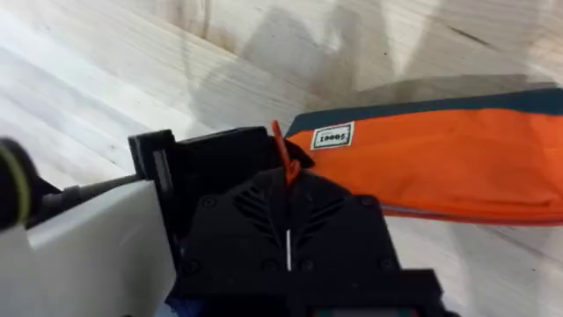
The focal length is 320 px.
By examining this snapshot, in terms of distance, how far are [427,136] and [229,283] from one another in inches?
6.33

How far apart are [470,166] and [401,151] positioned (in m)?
0.041

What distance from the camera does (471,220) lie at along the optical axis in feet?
0.607

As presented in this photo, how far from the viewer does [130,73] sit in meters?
0.371

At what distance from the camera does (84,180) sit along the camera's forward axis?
50.8cm

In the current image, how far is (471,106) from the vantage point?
0.221m

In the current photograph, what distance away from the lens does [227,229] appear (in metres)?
0.145

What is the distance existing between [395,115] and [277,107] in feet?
0.388

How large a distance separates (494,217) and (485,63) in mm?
118

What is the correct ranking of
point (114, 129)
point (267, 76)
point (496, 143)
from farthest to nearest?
1. point (114, 129)
2. point (267, 76)
3. point (496, 143)

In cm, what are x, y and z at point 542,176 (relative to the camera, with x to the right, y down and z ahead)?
(13.9, 1.2, 17.4)

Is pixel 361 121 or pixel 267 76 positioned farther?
pixel 267 76

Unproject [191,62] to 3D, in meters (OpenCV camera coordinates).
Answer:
(-0.097, -0.094, 0.332)

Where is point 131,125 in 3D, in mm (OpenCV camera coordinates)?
(-196, -36, 409)

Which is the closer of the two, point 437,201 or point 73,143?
point 437,201

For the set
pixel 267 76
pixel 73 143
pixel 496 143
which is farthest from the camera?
pixel 73 143

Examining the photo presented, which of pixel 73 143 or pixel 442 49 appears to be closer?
pixel 442 49

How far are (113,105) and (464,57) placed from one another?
15.33 inches

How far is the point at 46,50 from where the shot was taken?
41.1 cm

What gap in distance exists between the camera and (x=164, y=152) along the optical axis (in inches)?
6.72

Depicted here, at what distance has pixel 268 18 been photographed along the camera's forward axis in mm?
280

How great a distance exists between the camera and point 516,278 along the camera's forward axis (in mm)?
296

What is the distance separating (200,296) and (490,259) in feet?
0.967
